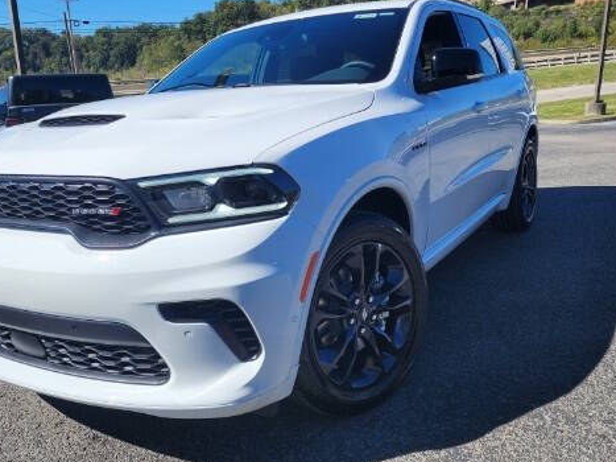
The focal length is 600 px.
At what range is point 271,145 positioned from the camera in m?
2.12

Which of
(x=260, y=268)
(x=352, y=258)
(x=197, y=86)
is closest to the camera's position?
(x=260, y=268)

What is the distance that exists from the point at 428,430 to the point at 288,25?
265 cm

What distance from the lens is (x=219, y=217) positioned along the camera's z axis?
1.99 meters

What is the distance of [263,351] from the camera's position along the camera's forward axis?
6.69ft

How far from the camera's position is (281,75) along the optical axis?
3.51 m

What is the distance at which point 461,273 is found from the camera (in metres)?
4.49

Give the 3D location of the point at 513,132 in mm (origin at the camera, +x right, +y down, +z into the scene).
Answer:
(1652, -790, 4877)

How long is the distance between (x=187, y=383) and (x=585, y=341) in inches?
89.7

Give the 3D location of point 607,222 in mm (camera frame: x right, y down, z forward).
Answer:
(2926, -84, 5948)

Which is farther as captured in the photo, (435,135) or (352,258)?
(435,135)

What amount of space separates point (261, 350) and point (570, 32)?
272 feet

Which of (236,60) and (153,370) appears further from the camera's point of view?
(236,60)

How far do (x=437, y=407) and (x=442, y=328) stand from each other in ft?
2.97

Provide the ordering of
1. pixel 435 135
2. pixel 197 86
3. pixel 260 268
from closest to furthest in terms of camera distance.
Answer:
pixel 260 268, pixel 435 135, pixel 197 86

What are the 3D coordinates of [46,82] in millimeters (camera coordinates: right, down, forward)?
(-4577, -2600, 10502)

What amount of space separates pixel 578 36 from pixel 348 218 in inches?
3243

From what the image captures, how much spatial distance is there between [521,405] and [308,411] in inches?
36.9

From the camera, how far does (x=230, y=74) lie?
12.6 ft

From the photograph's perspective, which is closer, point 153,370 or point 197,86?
point 153,370

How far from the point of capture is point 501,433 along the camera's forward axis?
246 cm

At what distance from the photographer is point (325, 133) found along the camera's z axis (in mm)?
2332

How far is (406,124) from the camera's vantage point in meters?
2.87
